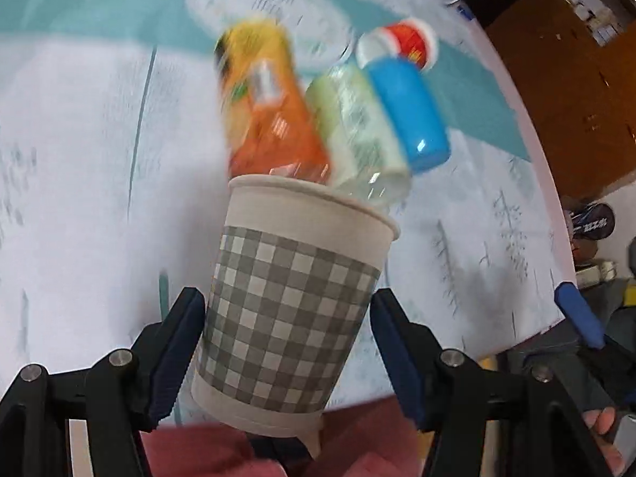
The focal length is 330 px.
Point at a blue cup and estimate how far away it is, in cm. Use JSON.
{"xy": [402, 90], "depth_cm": 34.0}
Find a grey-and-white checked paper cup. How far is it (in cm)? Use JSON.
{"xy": [304, 252], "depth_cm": 11.7}
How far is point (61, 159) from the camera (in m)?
0.226
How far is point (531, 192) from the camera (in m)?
0.562
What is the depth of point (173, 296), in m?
0.230
